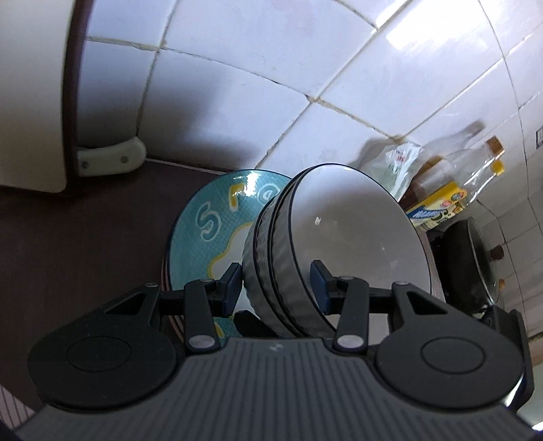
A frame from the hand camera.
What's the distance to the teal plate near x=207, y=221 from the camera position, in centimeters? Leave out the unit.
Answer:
21.3
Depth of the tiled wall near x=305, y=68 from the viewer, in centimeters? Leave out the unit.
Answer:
19.3
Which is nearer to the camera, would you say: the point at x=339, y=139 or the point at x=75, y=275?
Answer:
point at x=75, y=275
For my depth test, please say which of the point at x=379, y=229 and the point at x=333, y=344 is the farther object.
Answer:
point at x=379, y=229
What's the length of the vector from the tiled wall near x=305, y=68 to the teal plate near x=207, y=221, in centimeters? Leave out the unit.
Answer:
15.8
